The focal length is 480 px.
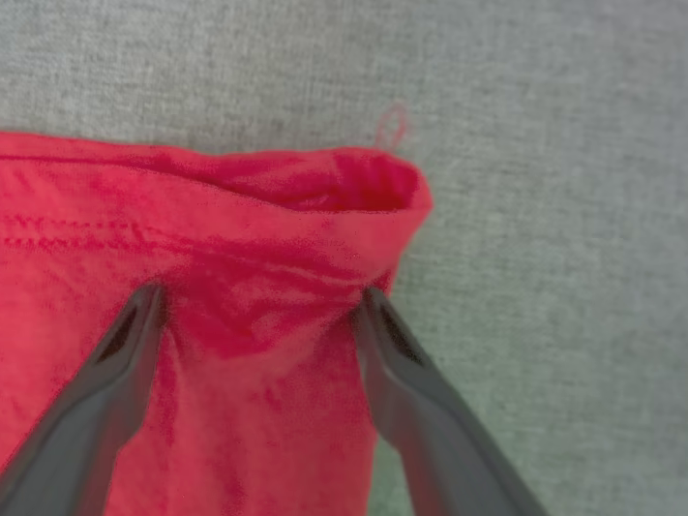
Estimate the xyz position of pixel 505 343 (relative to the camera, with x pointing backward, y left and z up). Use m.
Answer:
(-0.122, -0.038, -0.021)

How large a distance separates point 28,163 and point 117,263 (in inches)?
1.16

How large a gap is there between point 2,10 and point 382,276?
10.3 centimetres

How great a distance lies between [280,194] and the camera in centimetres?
10.7

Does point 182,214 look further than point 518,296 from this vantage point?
No

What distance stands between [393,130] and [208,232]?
0.160 feet

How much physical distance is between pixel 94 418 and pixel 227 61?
79 millimetres

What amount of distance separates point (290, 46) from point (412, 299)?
6.5 centimetres

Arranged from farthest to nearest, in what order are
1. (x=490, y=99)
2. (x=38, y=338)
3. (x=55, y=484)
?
(x=490, y=99), (x=38, y=338), (x=55, y=484)

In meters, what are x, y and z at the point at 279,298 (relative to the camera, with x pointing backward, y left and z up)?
(-0.108, 0.015, -0.009)

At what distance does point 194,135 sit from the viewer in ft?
0.33

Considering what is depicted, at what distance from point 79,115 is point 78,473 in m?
0.07

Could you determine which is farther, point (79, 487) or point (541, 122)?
point (541, 122)

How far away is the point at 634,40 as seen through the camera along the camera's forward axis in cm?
12.5

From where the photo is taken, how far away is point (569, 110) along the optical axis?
121mm

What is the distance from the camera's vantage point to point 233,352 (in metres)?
0.11

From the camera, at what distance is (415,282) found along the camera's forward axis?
11.8cm

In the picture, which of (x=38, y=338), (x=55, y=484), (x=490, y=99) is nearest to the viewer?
(x=55, y=484)

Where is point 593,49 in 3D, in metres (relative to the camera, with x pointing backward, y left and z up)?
(-0.125, -0.058, 0.049)

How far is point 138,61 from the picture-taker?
0.10 metres

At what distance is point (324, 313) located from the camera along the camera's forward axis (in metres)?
0.11

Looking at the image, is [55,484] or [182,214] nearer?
[55,484]

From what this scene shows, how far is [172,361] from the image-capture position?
0.346 feet
